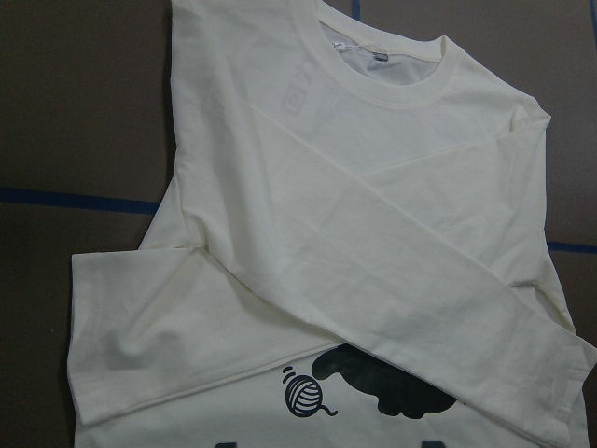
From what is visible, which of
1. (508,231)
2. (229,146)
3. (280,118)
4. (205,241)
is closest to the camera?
(205,241)

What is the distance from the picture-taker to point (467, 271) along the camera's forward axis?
16.98 inches

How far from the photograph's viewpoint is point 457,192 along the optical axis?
0.452m

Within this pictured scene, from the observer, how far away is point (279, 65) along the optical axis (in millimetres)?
404

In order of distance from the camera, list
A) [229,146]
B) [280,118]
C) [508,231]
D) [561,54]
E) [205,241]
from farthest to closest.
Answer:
[561,54] > [508,231] > [280,118] > [229,146] > [205,241]

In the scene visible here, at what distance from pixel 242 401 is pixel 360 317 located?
0.120m

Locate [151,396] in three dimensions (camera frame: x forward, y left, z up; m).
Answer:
(0.304, 0.103, -0.119)

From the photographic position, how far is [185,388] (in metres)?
0.313

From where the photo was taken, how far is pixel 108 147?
0.330 meters

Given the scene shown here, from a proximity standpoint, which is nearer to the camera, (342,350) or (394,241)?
(342,350)

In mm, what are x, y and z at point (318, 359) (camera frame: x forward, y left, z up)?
(357, -16, -110)

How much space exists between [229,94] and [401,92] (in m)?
0.186

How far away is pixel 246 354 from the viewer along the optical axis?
0.334m

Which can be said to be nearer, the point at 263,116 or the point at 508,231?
the point at 263,116

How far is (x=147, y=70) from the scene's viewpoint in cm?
35.5

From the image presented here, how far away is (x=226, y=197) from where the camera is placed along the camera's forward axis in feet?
1.159

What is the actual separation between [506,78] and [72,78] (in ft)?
1.544

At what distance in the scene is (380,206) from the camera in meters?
0.410

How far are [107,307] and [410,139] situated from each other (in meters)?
0.322

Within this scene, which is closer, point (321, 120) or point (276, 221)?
point (276, 221)

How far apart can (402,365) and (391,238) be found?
0.114 meters

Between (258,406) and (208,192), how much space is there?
0.170 m

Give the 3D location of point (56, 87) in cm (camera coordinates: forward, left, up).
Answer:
(32.5, 18.2, 10.5)
